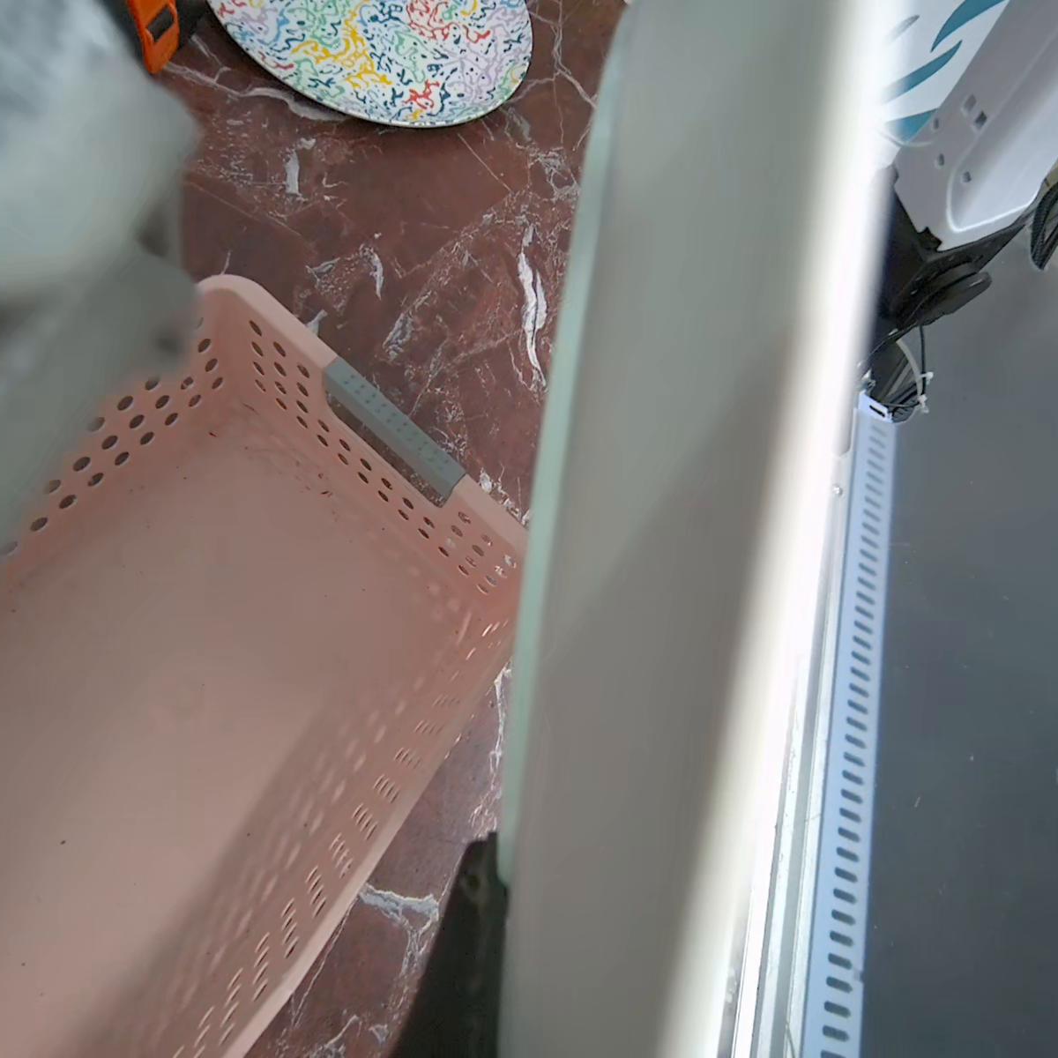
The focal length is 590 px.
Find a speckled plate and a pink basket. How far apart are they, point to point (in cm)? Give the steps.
Speckled plate: pixel (418, 63), depth ≈ 45.8 cm
Pink basket: pixel (194, 699), depth ≈ 29.3 cm
Gap across the image ≈ 42.3 cm
Depth gap = 45.8 - 29.3 = 16.5 cm
Total distance = √(gap across the image² + depth gap²) = √(42.3² + 16.5²) = 45.4 cm
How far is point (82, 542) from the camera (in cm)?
29.8
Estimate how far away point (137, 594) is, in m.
0.30
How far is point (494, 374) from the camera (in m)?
0.40
